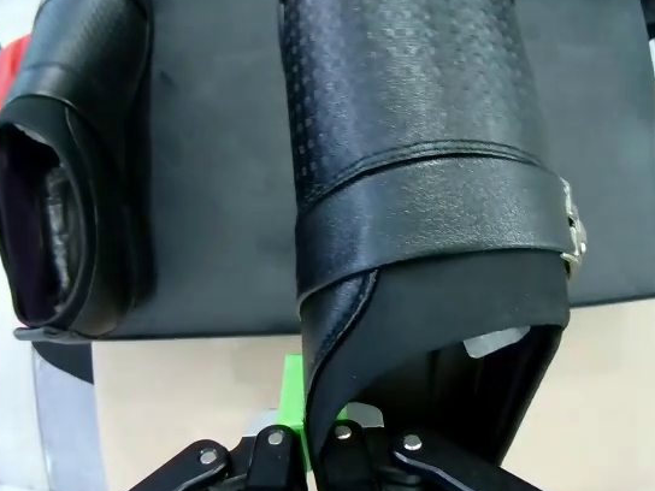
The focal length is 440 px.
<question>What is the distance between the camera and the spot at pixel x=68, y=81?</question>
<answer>In camera coordinates, the spot at pixel x=68, y=81 has a depth of 17.7 cm.</answer>
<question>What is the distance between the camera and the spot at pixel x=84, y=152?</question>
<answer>In camera coordinates, the spot at pixel x=84, y=152 has a depth of 17.8 cm.</answer>
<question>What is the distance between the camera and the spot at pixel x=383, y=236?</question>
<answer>In camera coordinates, the spot at pixel x=383, y=236 has a depth of 8.6 cm.</answer>
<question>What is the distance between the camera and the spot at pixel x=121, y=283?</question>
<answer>In camera coordinates, the spot at pixel x=121, y=283 has a depth of 21.5 cm.</answer>
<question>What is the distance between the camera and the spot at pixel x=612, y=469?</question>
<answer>In camera coordinates, the spot at pixel x=612, y=469 has a depth of 29.5 cm.</answer>
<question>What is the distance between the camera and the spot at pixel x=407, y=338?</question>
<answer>In camera coordinates, the spot at pixel x=407, y=338 has a depth of 8.4 cm.</answer>
